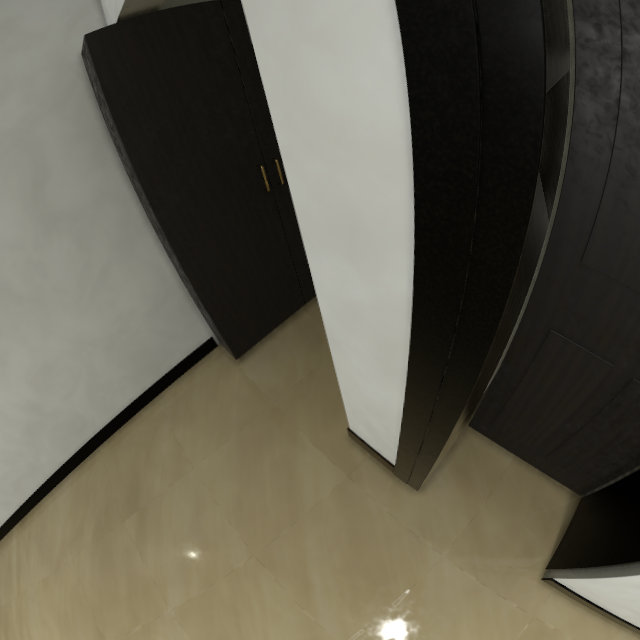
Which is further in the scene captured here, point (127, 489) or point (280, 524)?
point (127, 489)

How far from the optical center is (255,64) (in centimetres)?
110.2

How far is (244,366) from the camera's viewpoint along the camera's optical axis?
1943 mm

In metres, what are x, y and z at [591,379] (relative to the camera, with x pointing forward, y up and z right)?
(0.663, -0.188, 0.857)

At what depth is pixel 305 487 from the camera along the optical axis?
133.6 cm

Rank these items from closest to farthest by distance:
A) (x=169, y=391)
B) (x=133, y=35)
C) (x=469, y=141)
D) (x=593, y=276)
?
(x=469, y=141)
(x=593, y=276)
(x=133, y=35)
(x=169, y=391)

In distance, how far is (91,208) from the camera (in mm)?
1121

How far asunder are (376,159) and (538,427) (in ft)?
4.000

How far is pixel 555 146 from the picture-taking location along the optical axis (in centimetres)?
28.3

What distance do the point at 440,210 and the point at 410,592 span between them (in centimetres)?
145.0

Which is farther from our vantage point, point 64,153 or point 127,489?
point 127,489

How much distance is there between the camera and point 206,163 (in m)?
1.234

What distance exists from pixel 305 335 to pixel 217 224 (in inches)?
37.37

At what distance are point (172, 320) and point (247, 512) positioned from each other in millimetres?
1227

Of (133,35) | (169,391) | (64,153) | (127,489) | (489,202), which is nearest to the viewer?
(489,202)

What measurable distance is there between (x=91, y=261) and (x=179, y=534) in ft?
4.989

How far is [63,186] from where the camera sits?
96.1 centimetres

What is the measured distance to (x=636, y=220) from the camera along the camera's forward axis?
0.363 meters

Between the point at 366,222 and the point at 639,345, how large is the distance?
0.823 meters

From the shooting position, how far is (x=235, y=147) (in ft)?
4.243

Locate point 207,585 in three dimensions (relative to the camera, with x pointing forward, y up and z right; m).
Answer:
(1.000, -1.310, -0.555)

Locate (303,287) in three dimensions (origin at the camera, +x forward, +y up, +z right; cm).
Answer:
(212.2, 23.0, -11.7)

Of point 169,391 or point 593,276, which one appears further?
point 169,391
